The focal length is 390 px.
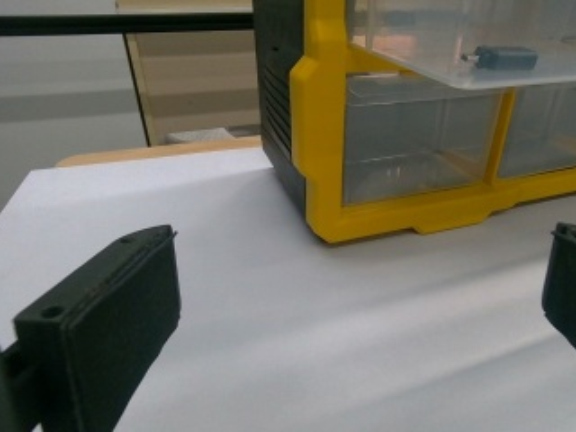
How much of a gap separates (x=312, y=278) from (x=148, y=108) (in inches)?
50.12

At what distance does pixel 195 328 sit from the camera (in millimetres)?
196

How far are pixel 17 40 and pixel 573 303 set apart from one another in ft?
4.727

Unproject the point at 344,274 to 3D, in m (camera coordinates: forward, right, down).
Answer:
(0.228, 0.034, 0.034)

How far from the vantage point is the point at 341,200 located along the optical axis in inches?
9.37

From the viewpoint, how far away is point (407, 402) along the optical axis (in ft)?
0.508

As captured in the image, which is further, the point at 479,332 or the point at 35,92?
the point at 35,92

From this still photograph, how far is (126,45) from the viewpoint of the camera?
1.229m

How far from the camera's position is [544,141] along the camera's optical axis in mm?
272

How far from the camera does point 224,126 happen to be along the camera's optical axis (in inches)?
56.72

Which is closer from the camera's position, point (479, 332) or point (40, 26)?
point (479, 332)

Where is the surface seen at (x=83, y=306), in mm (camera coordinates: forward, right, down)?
(67, -34, 15)

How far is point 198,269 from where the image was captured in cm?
23.9

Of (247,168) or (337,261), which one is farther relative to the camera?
(247,168)

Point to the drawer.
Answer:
(512, 45)

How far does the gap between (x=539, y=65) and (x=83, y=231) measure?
284 millimetres

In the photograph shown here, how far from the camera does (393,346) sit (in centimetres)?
18.0

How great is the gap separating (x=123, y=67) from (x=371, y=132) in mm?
1232
